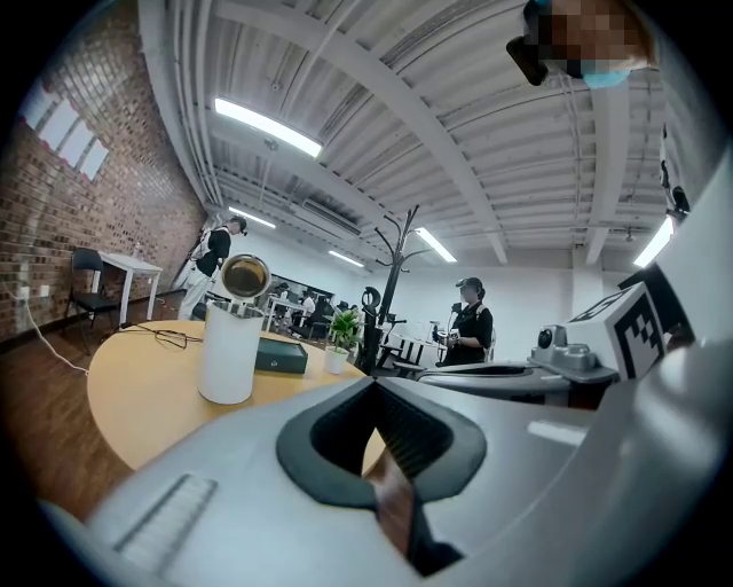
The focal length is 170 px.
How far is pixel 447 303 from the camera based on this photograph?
11.937ft

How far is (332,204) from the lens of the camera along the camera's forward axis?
330.1cm

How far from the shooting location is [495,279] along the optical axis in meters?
3.057

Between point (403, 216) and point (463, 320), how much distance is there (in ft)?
8.098

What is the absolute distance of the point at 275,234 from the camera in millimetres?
4387

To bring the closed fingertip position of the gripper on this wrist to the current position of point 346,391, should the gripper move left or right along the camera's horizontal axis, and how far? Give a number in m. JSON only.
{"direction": "left", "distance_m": 0.021}

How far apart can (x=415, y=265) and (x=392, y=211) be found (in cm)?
180.1

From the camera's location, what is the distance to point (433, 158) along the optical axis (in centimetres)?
171.5

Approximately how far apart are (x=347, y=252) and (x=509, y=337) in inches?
174.37

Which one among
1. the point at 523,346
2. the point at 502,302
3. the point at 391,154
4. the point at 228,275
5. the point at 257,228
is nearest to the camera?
the point at 228,275

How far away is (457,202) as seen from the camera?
2316 mm

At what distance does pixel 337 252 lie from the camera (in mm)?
5001

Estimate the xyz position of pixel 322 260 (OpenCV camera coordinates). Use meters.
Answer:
(-1.410, -0.942, 5.028)

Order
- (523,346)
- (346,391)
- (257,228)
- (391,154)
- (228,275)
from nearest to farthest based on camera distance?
(346,391)
(228,275)
(391,154)
(523,346)
(257,228)

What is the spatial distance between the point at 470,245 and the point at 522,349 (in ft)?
7.638

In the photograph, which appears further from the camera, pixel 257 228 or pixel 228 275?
pixel 257 228

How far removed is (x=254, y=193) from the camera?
2872 mm

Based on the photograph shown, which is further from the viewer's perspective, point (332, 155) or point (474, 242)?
point (474, 242)

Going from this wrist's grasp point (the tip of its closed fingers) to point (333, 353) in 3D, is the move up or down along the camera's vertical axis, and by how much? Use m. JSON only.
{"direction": "down", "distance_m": 0.206}

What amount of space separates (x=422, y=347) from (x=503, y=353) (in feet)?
5.256

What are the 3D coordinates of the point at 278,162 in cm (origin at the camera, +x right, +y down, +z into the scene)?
(-127.3, -182.9, 192.4)

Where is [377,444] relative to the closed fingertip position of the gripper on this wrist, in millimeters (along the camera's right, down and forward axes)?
(12, 332, 244)

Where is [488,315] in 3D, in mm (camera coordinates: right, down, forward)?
(996, 199, 1275)

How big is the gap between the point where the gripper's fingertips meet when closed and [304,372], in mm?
614

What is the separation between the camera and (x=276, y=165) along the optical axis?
2363 mm

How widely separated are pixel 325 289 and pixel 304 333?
2514 millimetres

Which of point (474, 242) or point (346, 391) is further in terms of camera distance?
point (474, 242)
